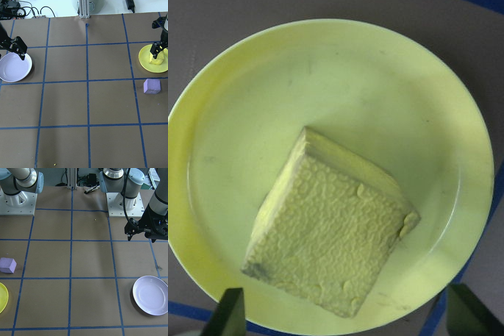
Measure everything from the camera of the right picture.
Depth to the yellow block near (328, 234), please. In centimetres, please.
15.1 centimetres
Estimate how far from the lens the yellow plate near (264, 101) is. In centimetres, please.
18.3 centimetres
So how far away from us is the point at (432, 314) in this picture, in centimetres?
24.2 centimetres
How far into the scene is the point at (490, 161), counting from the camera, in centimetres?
19.2 centimetres
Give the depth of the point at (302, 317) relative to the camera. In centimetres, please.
21.6 centimetres
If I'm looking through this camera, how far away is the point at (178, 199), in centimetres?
18.9 centimetres
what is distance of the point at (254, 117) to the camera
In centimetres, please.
18.5 centimetres
